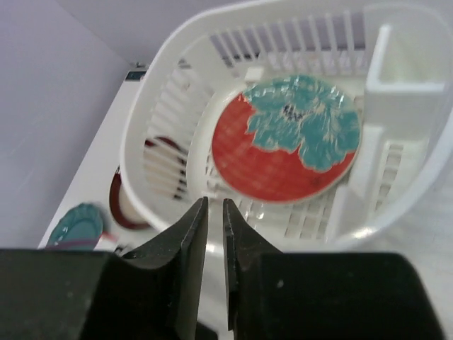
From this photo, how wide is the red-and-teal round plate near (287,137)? Something like 21.4 cm.
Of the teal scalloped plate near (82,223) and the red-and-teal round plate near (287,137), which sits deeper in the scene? The teal scalloped plate is more distant.
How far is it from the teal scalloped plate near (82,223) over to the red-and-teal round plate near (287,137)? Close to 51.2 cm.
